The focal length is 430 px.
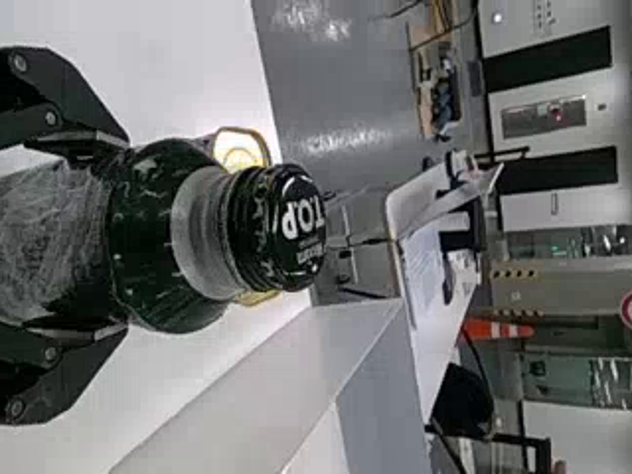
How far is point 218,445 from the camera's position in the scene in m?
0.207

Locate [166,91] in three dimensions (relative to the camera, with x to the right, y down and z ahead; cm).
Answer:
(-9.2, -8.9, 25.9)

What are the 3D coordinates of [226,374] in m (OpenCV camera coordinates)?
(-0.060, 0.091, 0.283)

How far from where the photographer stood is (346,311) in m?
0.356

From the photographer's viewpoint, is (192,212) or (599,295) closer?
(192,212)

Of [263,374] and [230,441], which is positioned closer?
[230,441]

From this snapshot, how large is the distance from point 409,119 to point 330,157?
6.433 feet

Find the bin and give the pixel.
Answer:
(267, 384)

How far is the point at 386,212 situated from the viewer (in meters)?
0.980

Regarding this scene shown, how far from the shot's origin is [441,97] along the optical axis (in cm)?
483.3

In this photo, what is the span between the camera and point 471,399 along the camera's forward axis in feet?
5.240

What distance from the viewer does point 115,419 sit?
0.690 feet

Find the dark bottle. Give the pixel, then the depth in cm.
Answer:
(153,237), 12.3 cm

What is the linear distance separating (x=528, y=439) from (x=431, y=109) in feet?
12.371

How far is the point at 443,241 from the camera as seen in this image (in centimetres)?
133.9

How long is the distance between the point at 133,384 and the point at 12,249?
0.108 meters

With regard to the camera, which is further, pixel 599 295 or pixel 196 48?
pixel 599 295

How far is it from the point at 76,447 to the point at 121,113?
16.8 centimetres

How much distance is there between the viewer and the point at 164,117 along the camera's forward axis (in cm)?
25.7
